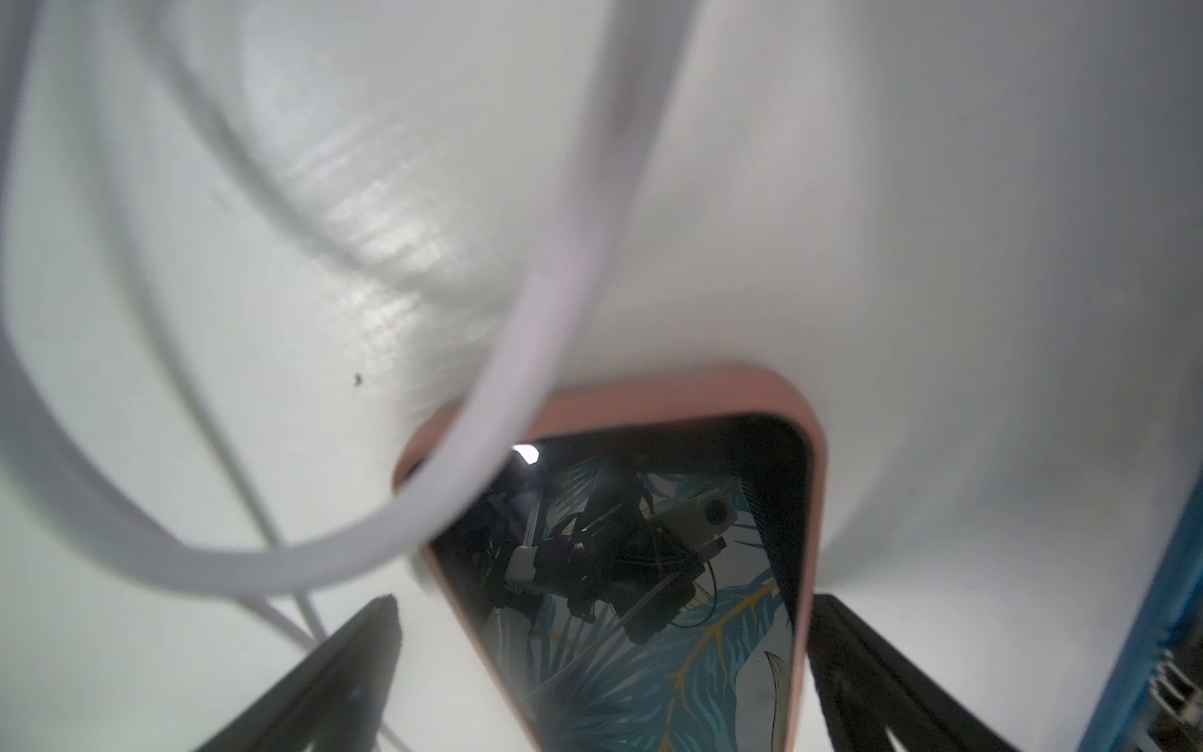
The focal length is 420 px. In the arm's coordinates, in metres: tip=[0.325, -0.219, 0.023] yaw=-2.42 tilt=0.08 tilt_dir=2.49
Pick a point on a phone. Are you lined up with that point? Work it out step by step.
Phone: at (624, 570)
Going straight down, the gripper lands at: (601, 610)
Offset right in the image ≈ 0.005 m
Offset up in the image ≈ 0.019 m
Image right, in the arm's axes = (cos(yaw), sin(yaw)) = (cos(-2.42), sin(-2.42)) = (-0.751, -0.661)
Image up, in the arm's axes = (-sin(yaw), cos(yaw)) = (0.661, -0.751)
Move = offset right × image right + offset up × image up = 0.005 × (-0.751, -0.661) + 0.019 × (0.661, -0.751) = (0.009, -0.018) m
Target = tip + move = (0.325, -0.219) + (0.009, -0.018) = (0.334, -0.237) m
Distance to move = √(0.009² + (-0.018)²) = 0.02012 m
Lined up (within 0.02 m)? 0.02012 ≥ 0.02, so no
